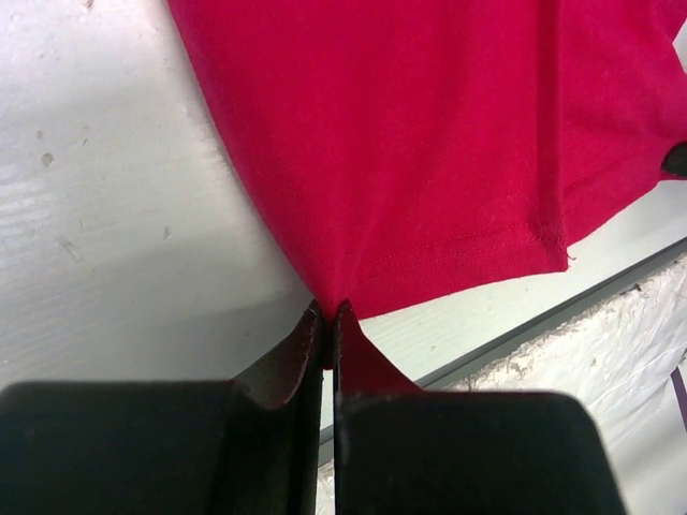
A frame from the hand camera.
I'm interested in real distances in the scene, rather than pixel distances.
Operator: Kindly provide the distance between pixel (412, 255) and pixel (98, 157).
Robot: 102 mm
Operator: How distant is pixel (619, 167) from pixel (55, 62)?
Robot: 210 mm
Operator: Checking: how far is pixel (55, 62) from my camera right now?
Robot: 91 mm
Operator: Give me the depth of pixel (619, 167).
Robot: 187 mm
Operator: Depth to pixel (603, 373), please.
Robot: 271 mm
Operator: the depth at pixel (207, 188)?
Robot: 117 mm
